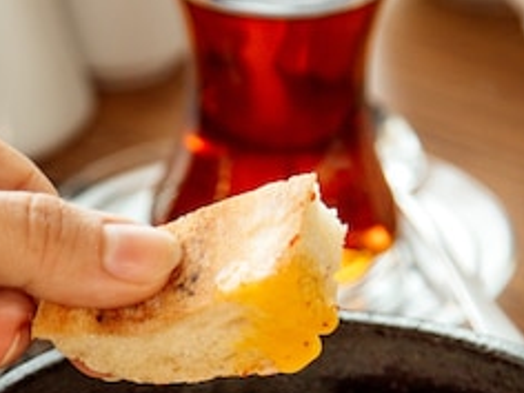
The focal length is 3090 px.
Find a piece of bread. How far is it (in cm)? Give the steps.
Pixel: (223, 296)
Opposite edges: (81, 365), (343, 236)
Size in the image = √((343 − 81)² + (365 − 236)²) = 292 px
Physical size ≈ 5.8 cm
Depth = focal length × physical size / size in the image = 3090 × 5.8 / 292 = 61.4 cm
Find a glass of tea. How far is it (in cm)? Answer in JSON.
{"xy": [280, 36], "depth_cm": 76.1}
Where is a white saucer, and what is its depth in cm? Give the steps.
Pixel: (396, 267)
Opposite edges: (63, 187), (511, 249)
Size in the image = √((511 − 63)² + (249 − 187)²) = 452 px
Physical size ≈ 12.3 cm
Depth = focal length × physical size / size in the image = 3090 × 12.3 / 452 = 84.1 cm
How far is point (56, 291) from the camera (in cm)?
62.3
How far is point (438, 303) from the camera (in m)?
0.78
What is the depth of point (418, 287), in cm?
79.1
